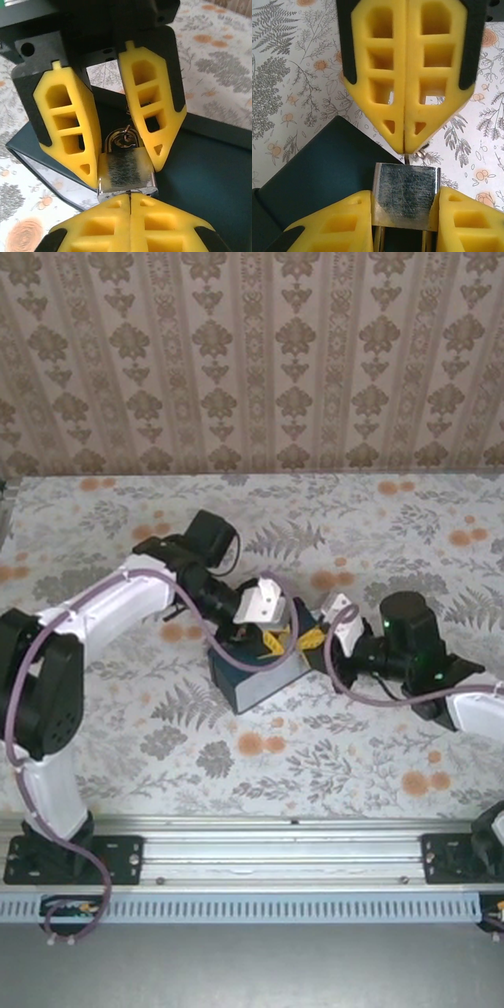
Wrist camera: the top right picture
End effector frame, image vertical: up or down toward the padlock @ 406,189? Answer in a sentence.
Seen from the hand camera, aiming at the padlock @ 406,189 calls for a shift up.
